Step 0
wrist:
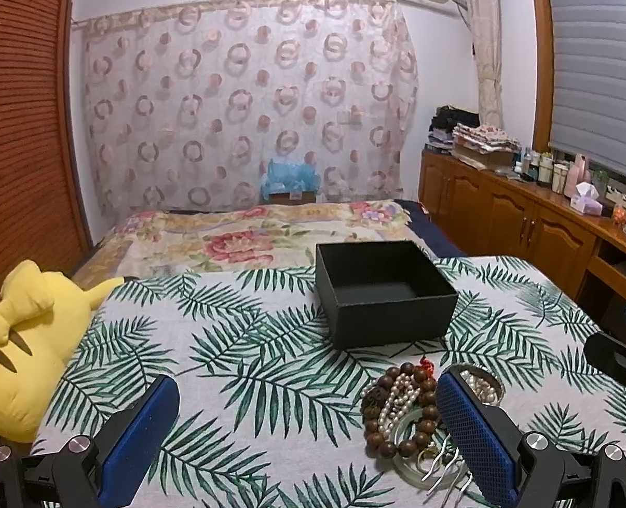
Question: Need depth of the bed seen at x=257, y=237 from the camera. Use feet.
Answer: roughly 4.1 ft

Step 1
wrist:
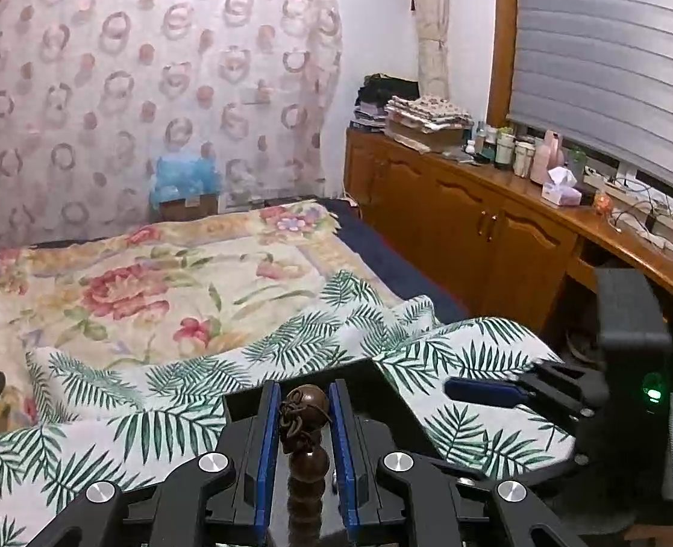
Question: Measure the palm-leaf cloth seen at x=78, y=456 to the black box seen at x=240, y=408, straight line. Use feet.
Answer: roughly 0.5 ft

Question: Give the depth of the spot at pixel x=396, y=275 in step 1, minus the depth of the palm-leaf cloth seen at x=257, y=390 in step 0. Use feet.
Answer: 2.8 ft

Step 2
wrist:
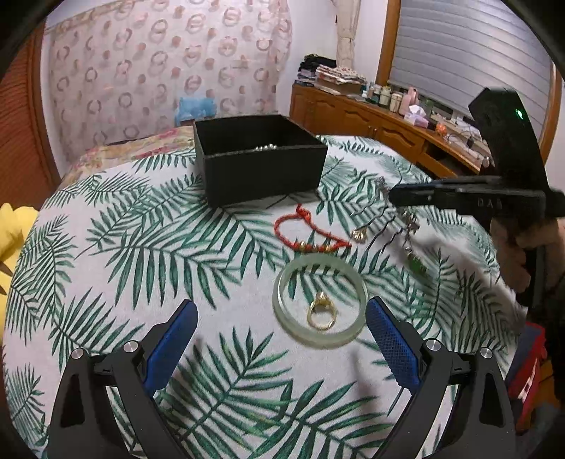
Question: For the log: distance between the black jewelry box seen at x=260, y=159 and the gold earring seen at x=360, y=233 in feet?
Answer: roughly 0.4 ft

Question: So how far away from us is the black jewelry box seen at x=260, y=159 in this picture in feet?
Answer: roughly 0.6 ft

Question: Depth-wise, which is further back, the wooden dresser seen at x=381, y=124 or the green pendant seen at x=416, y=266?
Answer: the wooden dresser

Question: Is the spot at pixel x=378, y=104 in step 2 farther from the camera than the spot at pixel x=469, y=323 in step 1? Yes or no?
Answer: yes

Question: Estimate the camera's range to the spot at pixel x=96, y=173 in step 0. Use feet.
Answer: roughly 6.0 ft

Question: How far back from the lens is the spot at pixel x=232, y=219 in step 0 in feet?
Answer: roughly 4.7 ft

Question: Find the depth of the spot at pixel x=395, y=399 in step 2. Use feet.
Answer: roughly 0.3 ft

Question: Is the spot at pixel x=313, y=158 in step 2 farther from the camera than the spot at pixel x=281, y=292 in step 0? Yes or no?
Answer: no

